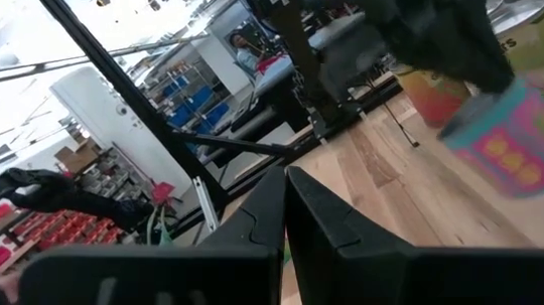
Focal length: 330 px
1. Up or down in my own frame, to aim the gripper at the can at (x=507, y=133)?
down
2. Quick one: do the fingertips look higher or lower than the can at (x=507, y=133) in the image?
lower
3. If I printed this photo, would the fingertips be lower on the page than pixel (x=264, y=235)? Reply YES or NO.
NO
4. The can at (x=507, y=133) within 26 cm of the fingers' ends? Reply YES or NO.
YES
